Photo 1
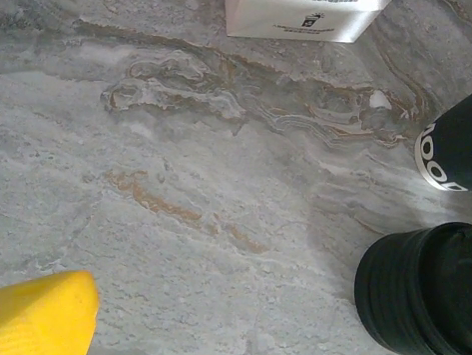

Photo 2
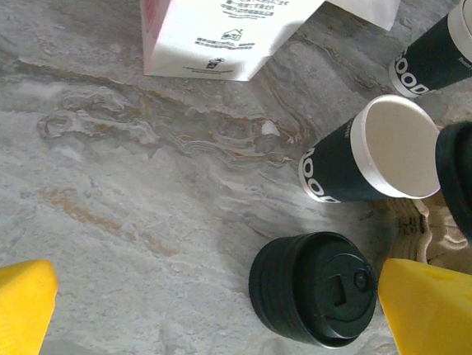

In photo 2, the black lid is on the right.
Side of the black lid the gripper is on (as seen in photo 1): left
